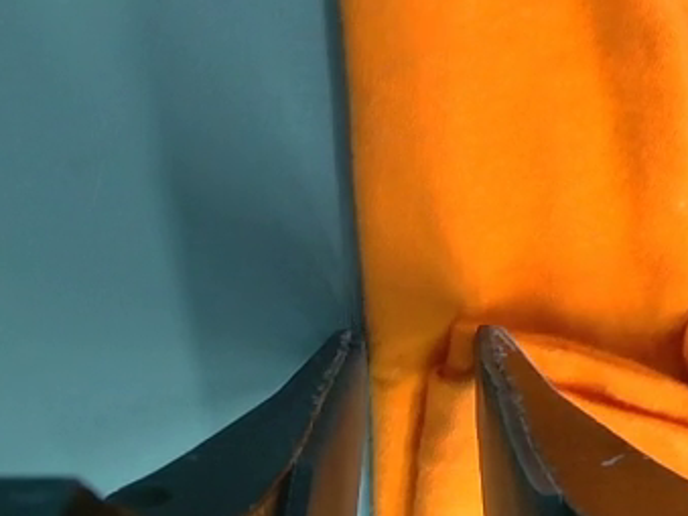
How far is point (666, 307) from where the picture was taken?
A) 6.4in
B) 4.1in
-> A) 6.4in
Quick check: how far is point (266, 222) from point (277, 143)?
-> 0.5in
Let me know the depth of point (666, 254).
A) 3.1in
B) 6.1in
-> B) 6.1in
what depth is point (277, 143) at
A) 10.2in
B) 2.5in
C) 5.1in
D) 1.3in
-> C) 5.1in
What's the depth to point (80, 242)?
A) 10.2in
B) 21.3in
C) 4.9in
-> C) 4.9in
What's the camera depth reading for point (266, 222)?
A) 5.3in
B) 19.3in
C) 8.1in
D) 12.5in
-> A) 5.3in
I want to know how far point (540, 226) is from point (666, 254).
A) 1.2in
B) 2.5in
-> A) 1.2in
